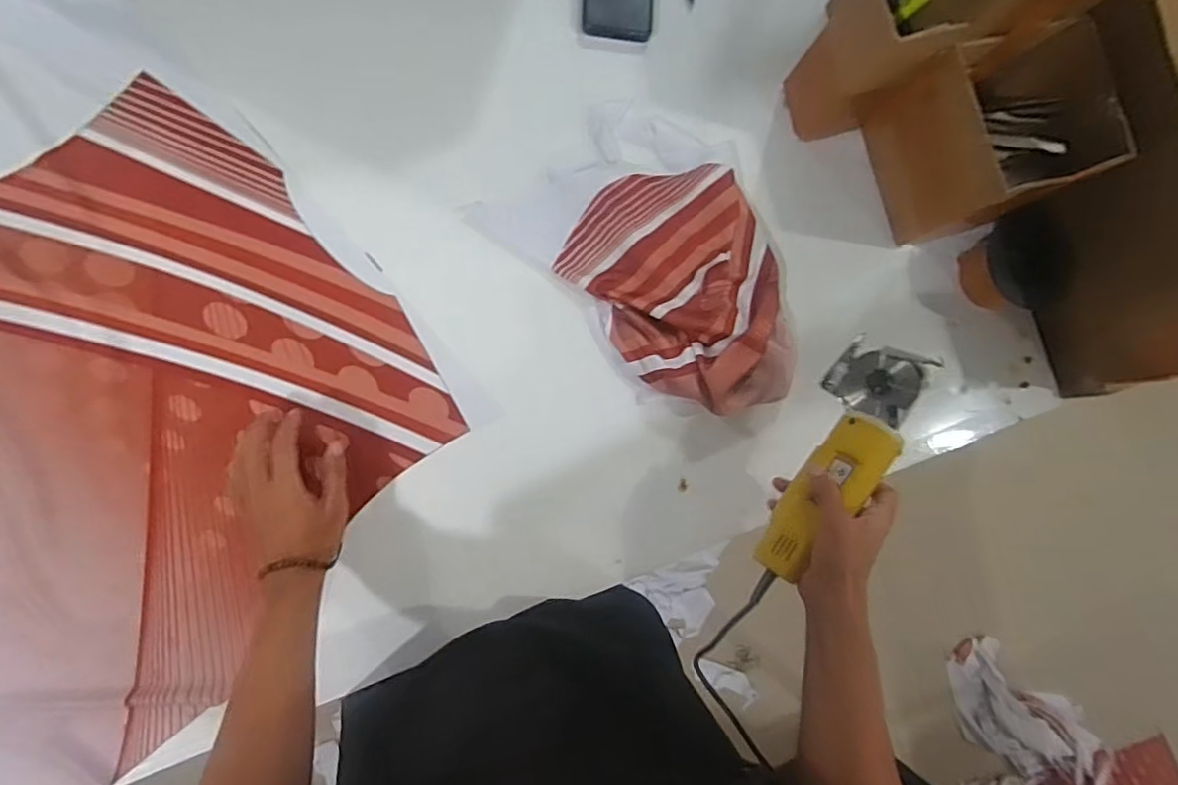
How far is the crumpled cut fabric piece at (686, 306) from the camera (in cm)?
66.3
